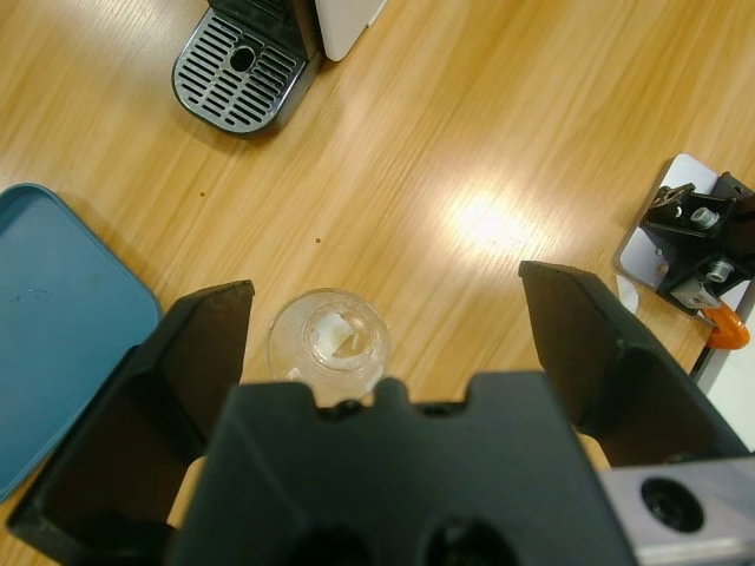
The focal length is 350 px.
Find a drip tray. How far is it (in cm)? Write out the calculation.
Pixel: (234, 79)
Edges: (184, 49), (282, 106)
Apparent size = sqrt((282 - 184)^2 + (106 - 49)^2) = 113 px
True size: about 8.3 cm
Depth = focal length * true size / apparent size = 350 * 8.3 / 113 = 25.7 cm
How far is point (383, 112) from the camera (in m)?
0.284
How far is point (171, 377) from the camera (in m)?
0.076
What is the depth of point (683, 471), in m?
0.049
